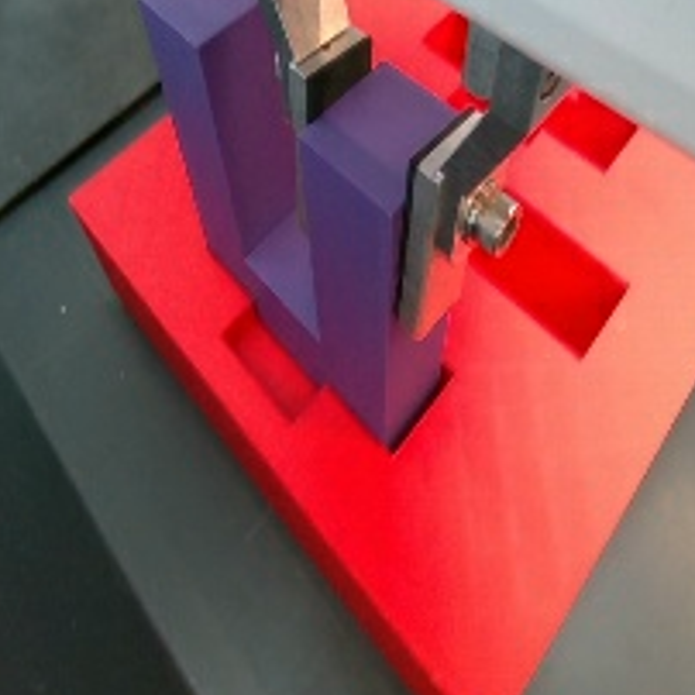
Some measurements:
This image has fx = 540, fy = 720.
distance camera to the purple block located at column 311, row 211: 0.145 meters.
distance camera to the red board located at column 565, row 507: 0.170 meters.
distance camera to the point at column 500, row 94: 0.109 meters.
distance camera to the point at column 311, row 132: 0.132 meters.
distance camera to the point at column 170, row 15: 0.156 meters.
distance camera to the point at column 321, row 624: 0.209 meters.
closer to camera (the point at column 87, row 142 vs the point at column 455, row 614): The point at column 455, row 614.
the point at column 197, row 638 z distance from camera: 0.208 meters.
